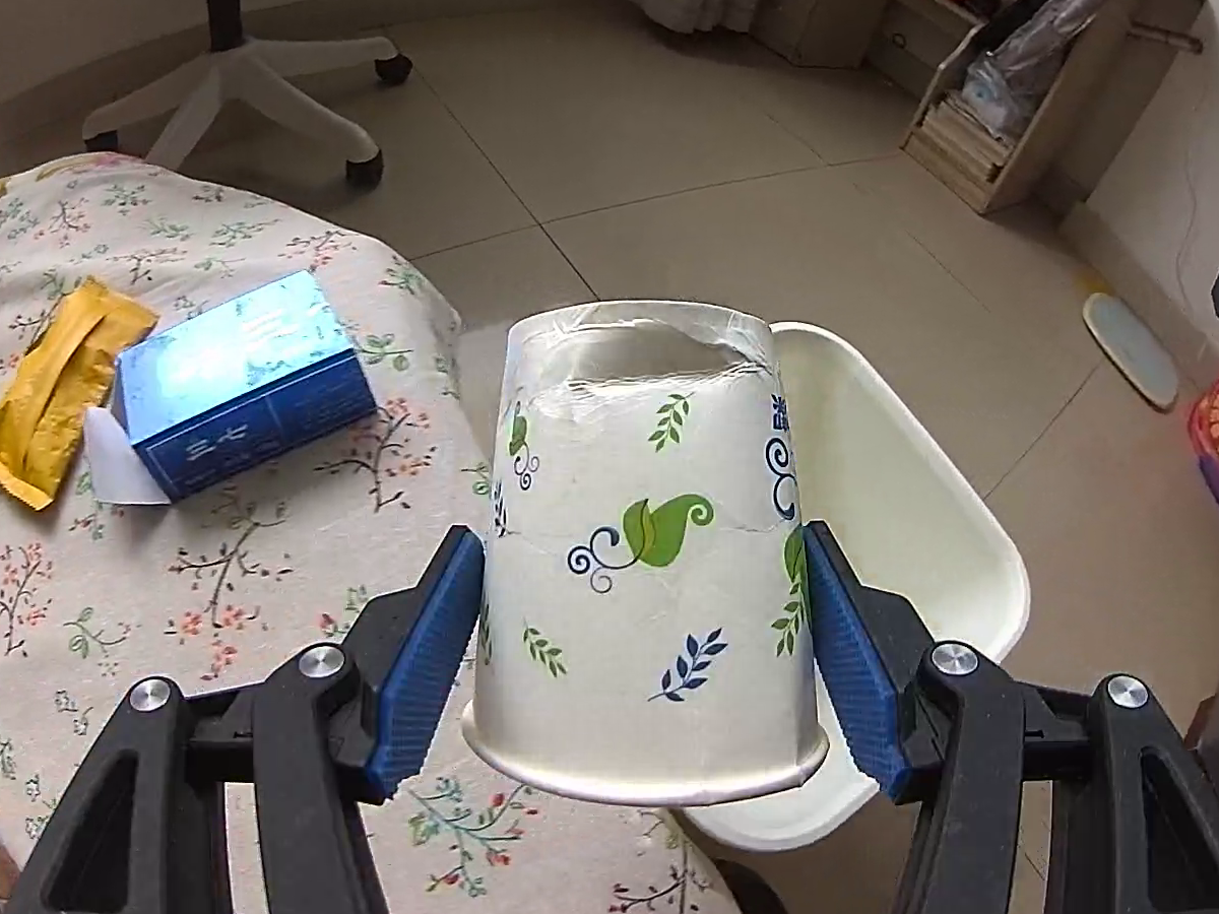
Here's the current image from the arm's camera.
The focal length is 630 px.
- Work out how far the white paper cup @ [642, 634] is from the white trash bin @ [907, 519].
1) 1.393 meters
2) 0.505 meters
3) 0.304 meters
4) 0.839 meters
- 3) 0.304 meters
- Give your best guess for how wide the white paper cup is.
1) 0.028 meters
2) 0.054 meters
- 2) 0.054 meters
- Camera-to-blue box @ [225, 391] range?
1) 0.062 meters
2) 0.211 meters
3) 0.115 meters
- 2) 0.211 meters
